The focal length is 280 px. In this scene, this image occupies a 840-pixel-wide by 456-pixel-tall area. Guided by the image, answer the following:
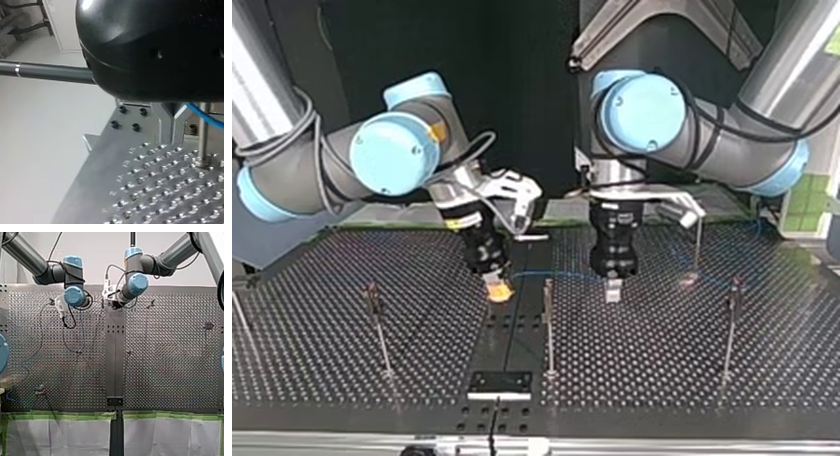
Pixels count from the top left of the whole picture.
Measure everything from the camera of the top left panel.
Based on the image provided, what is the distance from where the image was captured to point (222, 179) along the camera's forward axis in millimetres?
283

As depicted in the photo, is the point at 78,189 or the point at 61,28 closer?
the point at 78,189

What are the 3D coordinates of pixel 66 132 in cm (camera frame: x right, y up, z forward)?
(-22.4, -10.5, 145.9)

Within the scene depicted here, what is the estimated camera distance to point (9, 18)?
2179mm

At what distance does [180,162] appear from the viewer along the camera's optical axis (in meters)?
0.308

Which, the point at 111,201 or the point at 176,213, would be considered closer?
the point at 176,213

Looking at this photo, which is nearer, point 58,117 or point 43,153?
point 43,153

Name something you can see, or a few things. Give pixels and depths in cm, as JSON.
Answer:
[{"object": "post", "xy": [202, 140], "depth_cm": 27.7}]

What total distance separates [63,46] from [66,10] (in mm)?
276

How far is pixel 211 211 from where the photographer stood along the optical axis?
25.7 centimetres

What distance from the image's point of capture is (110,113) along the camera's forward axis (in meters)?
1.503

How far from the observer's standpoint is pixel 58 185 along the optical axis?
4.030ft

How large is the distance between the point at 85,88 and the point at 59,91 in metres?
0.156

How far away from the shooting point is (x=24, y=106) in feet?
5.536

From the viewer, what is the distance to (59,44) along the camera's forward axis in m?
2.019

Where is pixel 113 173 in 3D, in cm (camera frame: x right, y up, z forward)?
(0.2, -6.8, 31.7)

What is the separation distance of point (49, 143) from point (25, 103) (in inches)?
15.63

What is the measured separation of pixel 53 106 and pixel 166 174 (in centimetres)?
139.9
